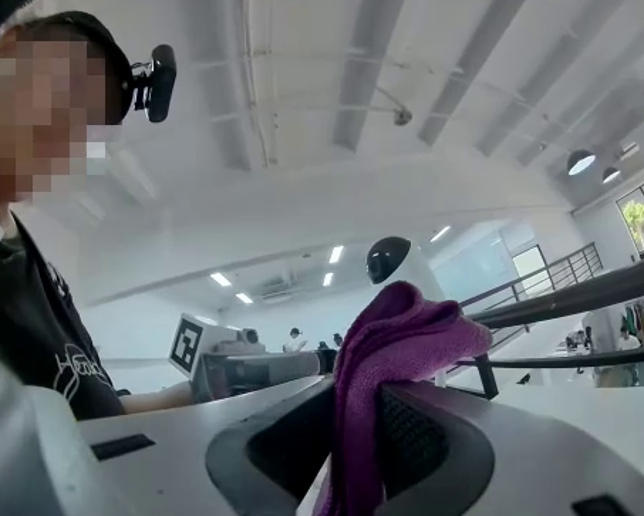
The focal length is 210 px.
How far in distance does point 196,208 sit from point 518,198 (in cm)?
602.5

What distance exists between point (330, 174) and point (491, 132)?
11.541ft

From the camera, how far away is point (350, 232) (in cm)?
286.2

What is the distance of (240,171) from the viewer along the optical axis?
2.90 m

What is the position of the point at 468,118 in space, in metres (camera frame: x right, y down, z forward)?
(2.484, -2.557, 2.935)

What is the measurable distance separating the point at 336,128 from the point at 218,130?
5.048 feet

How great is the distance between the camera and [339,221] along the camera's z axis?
2890 millimetres

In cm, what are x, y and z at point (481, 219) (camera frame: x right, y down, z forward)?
(297.6, -78.7, 338.1)

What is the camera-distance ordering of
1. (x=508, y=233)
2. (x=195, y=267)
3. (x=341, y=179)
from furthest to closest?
(x=508, y=233)
(x=341, y=179)
(x=195, y=267)

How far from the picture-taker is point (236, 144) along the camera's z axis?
2.52 meters

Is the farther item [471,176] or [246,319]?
[246,319]

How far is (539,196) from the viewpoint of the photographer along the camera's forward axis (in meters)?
3.67

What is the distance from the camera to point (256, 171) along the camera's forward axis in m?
2.87

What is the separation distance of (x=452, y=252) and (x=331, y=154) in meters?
5.20

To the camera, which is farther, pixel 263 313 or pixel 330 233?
pixel 263 313

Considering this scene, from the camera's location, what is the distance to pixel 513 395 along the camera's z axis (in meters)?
0.41

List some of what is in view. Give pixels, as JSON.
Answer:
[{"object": "cloth", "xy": [398, 334]}]

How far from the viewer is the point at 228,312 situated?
20.513 feet
